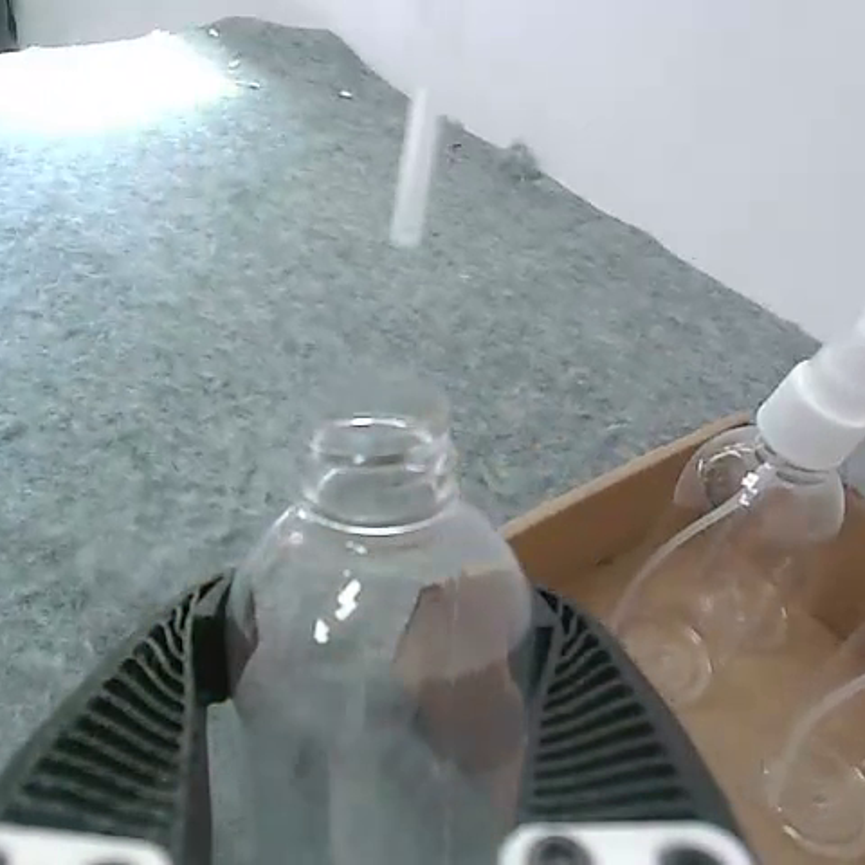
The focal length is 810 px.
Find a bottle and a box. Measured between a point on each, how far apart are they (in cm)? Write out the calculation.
Bottle: at (381, 602), depth ≈ 11.1 cm
Box: at (581, 545), depth ≈ 28.5 cm
Difference in the image plane ≈ 7.0 cm
Depth difference = 28.5 − 11.1 = 17.4 cm
Distance = √(difference in the image plane² + depth difference²) = √(7.0² + 17.4²) = 18.8 cm
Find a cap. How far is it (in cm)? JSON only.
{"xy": [826, 406], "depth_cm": 19.8}
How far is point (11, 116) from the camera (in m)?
0.471
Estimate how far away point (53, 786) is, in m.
0.082
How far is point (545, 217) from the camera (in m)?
0.503
